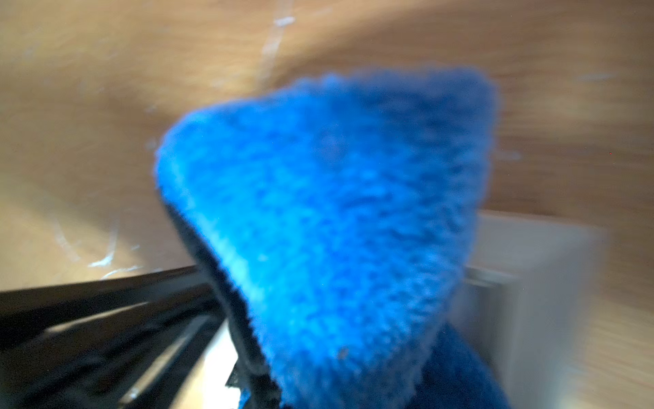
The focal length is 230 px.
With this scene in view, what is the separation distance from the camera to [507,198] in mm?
87

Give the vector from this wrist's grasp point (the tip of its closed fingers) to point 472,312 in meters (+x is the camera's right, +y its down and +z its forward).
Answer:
(0.059, -0.010, -0.003)

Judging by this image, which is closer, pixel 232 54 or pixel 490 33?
pixel 490 33

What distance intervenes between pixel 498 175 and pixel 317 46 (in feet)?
0.307

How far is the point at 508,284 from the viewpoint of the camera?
88mm

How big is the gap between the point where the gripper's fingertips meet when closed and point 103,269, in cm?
18.7

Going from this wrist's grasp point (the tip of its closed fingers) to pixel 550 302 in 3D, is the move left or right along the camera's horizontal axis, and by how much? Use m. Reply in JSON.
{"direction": "right", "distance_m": 0.082}

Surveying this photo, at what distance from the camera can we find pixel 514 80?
84 millimetres

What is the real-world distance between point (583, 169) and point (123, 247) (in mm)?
253

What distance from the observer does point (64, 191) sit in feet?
0.597

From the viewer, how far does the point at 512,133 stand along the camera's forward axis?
8.5 cm

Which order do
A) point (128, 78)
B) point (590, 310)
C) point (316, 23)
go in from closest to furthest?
point (590, 310) < point (316, 23) < point (128, 78)

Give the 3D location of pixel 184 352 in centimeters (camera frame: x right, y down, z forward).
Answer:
(-5.6, 5.6, 9.1)

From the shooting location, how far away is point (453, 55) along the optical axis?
9.0 cm

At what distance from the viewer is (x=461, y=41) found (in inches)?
3.50

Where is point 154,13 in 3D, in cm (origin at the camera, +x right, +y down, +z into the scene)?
(-10.5, -10.8, 14.0)

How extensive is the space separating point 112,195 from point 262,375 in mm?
171

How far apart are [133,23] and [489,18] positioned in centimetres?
19.9

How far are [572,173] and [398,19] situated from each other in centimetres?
8.5

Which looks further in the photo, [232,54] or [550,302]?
[232,54]

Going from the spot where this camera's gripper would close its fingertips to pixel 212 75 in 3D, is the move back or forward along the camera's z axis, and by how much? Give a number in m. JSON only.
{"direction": "forward", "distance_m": 0.033}

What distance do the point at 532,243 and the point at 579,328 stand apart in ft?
0.104

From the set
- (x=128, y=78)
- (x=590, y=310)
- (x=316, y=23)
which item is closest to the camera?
(x=590, y=310)

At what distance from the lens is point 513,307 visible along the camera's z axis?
0.088 metres

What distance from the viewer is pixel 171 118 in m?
0.140

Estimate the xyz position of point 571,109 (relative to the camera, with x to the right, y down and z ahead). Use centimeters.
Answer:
(8.5, -3.0, 7.9)

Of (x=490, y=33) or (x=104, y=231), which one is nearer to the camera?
(x=490, y=33)
